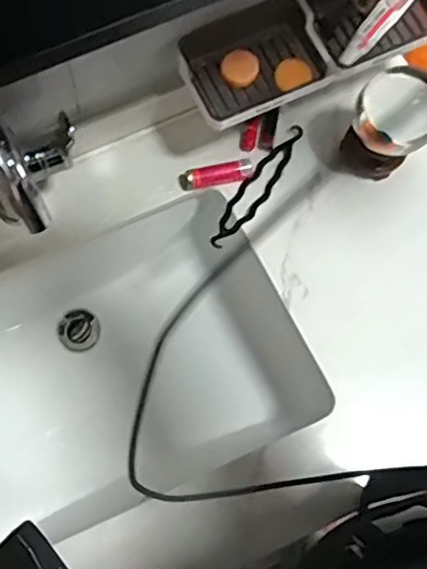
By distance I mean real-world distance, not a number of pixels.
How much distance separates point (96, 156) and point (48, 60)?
30.4 cm

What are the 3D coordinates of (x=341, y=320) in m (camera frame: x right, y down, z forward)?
(0.137, 0.041, 0.694)

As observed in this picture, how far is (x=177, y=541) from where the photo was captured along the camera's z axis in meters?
0.578

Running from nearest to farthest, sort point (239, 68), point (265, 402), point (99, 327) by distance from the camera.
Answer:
1. point (239, 68)
2. point (265, 402)
3. point (99, 327)

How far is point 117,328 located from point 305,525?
37.1 cm

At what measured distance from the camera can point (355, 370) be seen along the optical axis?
2.221 ft

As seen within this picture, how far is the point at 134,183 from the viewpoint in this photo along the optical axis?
28.05 inches

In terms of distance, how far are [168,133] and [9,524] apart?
521 millimetres

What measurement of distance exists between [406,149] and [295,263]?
0.160 meters

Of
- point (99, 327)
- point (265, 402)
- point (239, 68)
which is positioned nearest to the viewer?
point (239, 68)

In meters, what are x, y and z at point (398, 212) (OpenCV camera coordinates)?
(0.209, -0.081, 0.743)

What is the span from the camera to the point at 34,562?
0.341 m

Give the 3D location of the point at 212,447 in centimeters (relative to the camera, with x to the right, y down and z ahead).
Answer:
(-0.3, 20.2, 74.9)

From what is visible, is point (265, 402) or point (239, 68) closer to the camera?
point (239, 68)

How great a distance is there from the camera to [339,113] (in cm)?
76.6

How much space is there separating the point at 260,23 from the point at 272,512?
509 millimetres

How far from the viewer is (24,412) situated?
2.566 ft

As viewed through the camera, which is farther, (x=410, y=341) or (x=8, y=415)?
(x=8, y=415)

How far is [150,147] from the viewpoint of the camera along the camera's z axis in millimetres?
731

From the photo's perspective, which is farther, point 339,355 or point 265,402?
point 265,402

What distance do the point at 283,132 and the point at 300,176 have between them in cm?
5.7

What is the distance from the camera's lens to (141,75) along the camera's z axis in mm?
668

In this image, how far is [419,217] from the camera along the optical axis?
74.2 cm
